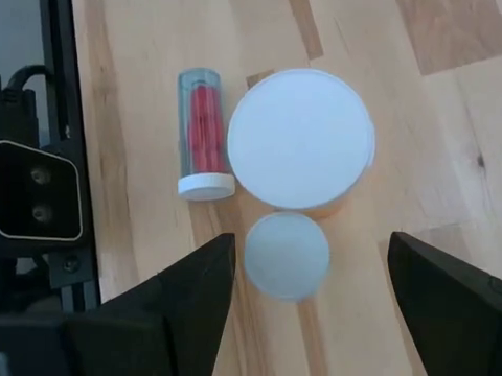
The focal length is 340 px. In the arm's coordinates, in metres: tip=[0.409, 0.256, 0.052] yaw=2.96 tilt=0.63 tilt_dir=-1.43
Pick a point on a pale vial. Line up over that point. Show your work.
Pale vial: at (286, 256)
Where the gripper would land: (315, 247)
Gap right in the image ≈ -0.010 m
Gap up in the image ≈ -0.003 m
Image right, in the arm's axes = (cos(yaw), sin(yaw)) = (cos(2.96), sin(2.96)) = (-0.984, 0.181)
Image up, in the arm's axes = (-sin(yaw), cos(yaw)) = (-0.181, -0.984)
Move = gap right * image right + gap up * image up = -0.010 * (-0.984, 0.181) + (-0.003) * (-0.181, -0.984) = (0.010, 0.001) m
Target = tip + move = (0.409, 0.256) + (0.010, 0.001) = (0.419, 0.257) m
Distance to move = sqrt(0.010^2 + 0.001^2) = 0.010 m
Lined up before the move (within 0.02 m)? 0.010 < 0.02, so yes
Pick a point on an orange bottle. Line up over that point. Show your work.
Orange bottle: at (301, 141)
Where the gripper would land: (315, 247)
Gap right in the image ≈ -0.002 m
Gap up in the image ≈ 0.031 m
Image right, in the arm's axes = (cos(yaw), sin(yaw)) = (cos(2.96), sin(2.96)) = (-0.984, 0.181)
Image up, in the arm's axes = (-sin(yaw), cos(yaw)) = (-0.181, -0.984)
Move = gap right * image right + gap up * image up = -0.002 * (-0.984, 0.181) + 0.031 * (-0.181, -0.984) = (-0.004, -0.031) m
Target = tip + move = (0.409, 0.256) + (-0.004, -0.031) = (0.405, 0.225) m
Distance to move = sqrt((-0.004)^2 + (-0.031)^2) = 0.031 m
Lined up before the move (within 0.02 m)? 0.031 >= 0.02, so no
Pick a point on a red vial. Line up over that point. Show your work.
Red vial: at (202, 130)
Where the gripper would land: (315, 247)
Gap right in the image ≈ -0.059 m
Gap up in the image ≈ 0.058 m
Image right, in the arm's axes = (cos(yaw), sin(yaw)) = (cos(2.96), sin(2.96)) = (-0.984, 0.181)
Image up, in the arm's axes = (-sin(yaw), cos(yaw)) = (-0.181, -0.984)
Move = gap right * image right + gap up * image up = -0.059 * (-0.984, 0.181) + 0.058 * (-0.181, -0.984) = (0.048, -0.068) m
Target = tip + move = (0.409, 0.256) + (0.048, -0.068) = (0.457, 0.188) m
Distance to move = sqrt(0.048^2 + (-0.068)^2) = 0.083 m
Lined up before the move (within 0.02 m)? 0.083 >= 0.02, so no
